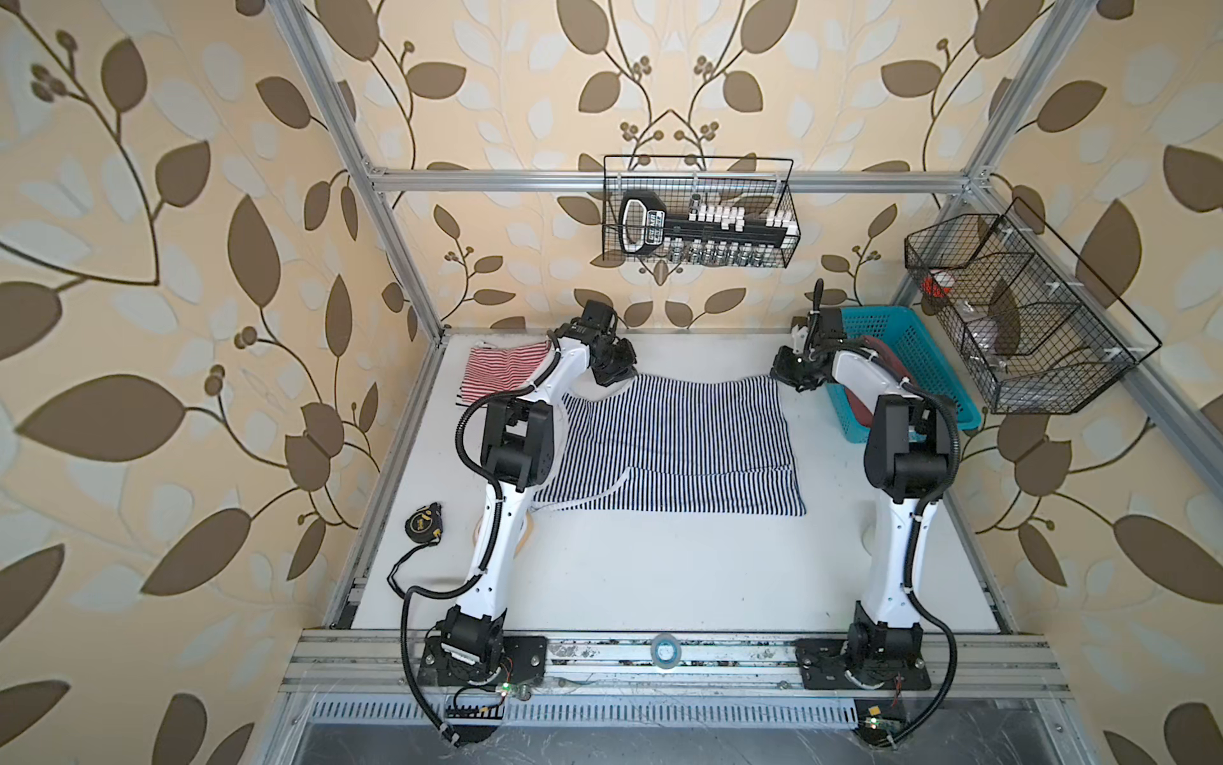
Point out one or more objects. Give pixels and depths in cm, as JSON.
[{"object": "red white item in basket", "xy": [944, 280], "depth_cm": 88.5}, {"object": "black handled tool in basket", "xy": [646, 227], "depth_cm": 85.3}]
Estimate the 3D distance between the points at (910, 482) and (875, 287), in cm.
70.4
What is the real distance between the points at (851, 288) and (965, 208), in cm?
27.7
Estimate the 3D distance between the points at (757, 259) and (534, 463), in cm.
56.7
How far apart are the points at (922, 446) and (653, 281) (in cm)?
70.2
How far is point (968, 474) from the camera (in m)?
0.972
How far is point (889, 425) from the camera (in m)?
0.605
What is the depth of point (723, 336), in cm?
122.4
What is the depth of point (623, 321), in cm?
124.3
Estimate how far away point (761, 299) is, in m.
1.192
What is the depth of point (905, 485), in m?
0.604
